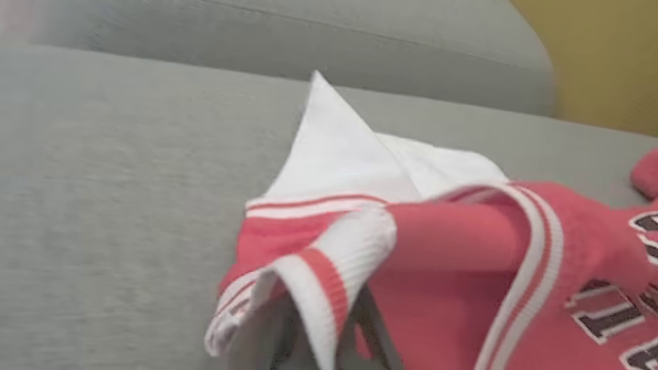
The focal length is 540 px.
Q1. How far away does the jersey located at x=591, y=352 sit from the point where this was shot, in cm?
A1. 18 cm

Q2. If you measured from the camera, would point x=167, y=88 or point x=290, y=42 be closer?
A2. Point x=167, y=88

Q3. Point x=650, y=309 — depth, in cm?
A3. 21 cm

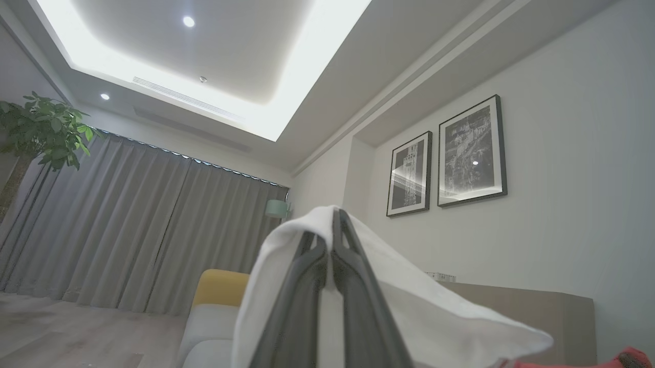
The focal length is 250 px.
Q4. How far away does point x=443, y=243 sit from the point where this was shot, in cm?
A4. 150 cm

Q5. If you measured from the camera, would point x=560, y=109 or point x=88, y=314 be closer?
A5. Point x=560, y=109

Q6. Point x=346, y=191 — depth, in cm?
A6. 232 cm

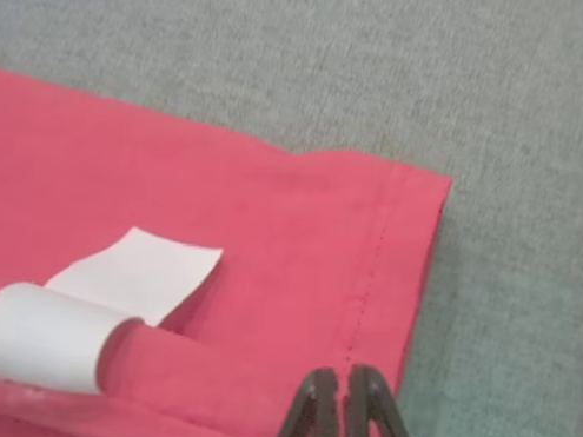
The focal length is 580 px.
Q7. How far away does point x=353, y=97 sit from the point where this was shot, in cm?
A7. 19 cm

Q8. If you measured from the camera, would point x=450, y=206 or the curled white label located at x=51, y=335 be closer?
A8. The curled white label located at x=51, y=335

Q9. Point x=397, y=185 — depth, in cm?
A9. 16 cm

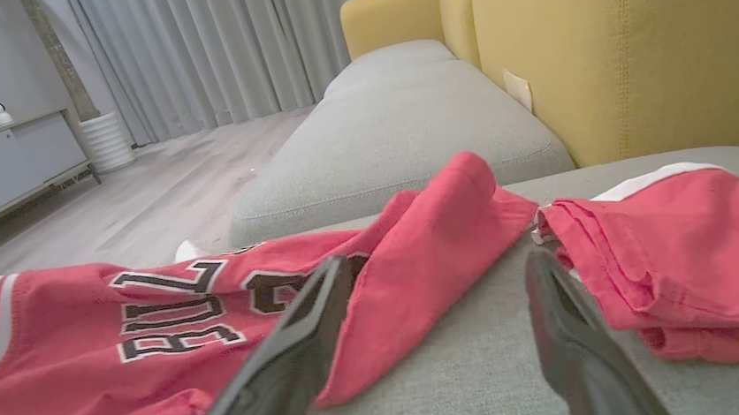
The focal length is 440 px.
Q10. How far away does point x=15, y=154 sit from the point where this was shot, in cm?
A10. 250 cm

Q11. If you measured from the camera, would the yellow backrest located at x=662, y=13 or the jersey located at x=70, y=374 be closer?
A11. The jersey

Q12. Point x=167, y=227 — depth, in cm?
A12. 185 cm

